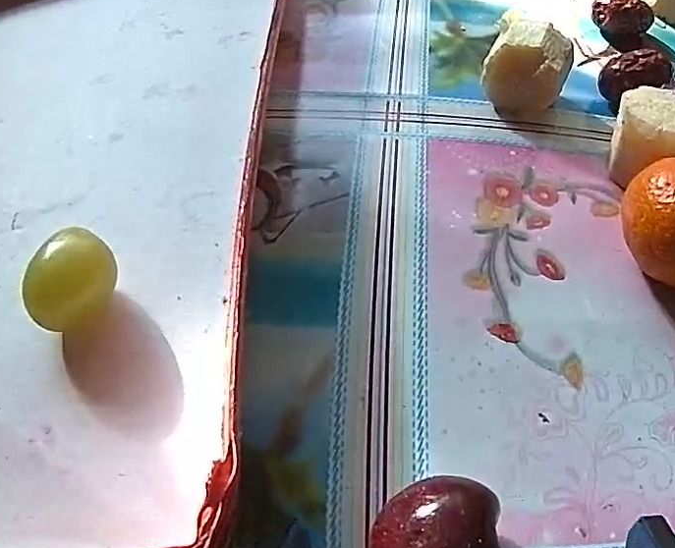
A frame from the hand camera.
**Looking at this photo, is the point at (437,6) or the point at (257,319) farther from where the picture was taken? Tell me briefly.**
The farther one is the point at (437,6).

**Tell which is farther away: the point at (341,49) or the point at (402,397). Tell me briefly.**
The point at (341,49) is farther.

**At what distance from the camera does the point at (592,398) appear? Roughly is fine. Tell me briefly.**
14 centimetres.

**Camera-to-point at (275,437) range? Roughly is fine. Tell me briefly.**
About 14 centimetres.

